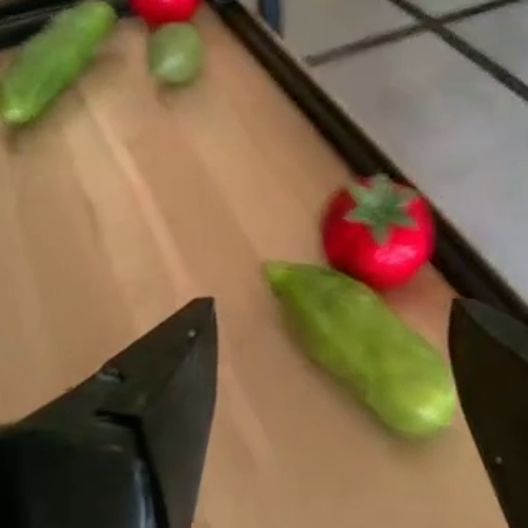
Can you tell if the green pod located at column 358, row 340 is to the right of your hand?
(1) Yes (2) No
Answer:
(1) Yes
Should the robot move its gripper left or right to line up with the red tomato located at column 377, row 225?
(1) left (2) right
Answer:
(2) right
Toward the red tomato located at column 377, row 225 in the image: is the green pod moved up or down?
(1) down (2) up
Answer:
(2) up
